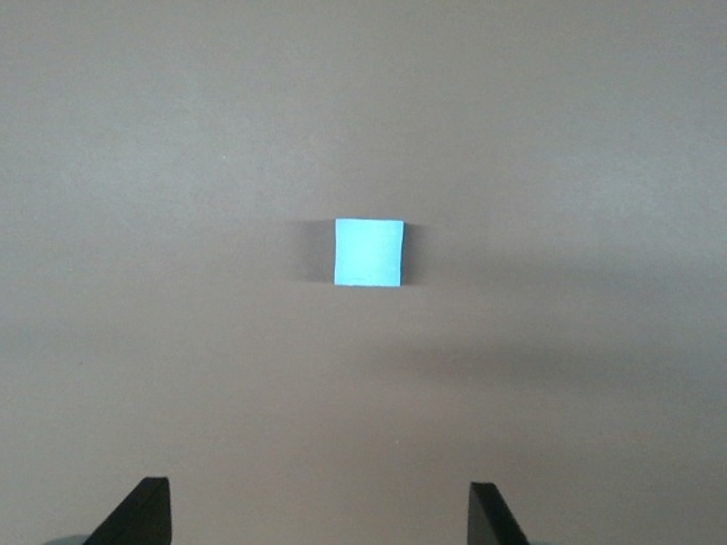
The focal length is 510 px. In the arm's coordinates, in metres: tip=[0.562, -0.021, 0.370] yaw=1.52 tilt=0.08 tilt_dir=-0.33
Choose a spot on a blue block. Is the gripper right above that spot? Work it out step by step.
Blue block: pixel (369, 245)
Where the gripper would land: (349, 322)
Error right in the image ≈ 0.020 m
Error up in the image ≈ 0.080 m
Image right, in the arm's axes = (cos(yaw), sin(yaw)) = (cos(1.52), sin(1.52)) = (0.051, 0.999)
Image up, in the arm's axes = (-sin(yaw), cos(yaw)) = (-0.999, 0.051)
Move = error right × image right + error up × image up = 0.020 × (0.051, 0.999) + 0.080 × (-0.999, 0.051) = (-0.079, 0.024) m
Goal = tip + move = (0.562, -0.021) + (-0.079, 0.024) = (0.483, 0.003) m
Distance to move = √((-0.079)² + 0.024²) = 0.083 m
Lined up (within 0.02 m)? 0.083 ≥ 0.02, so no
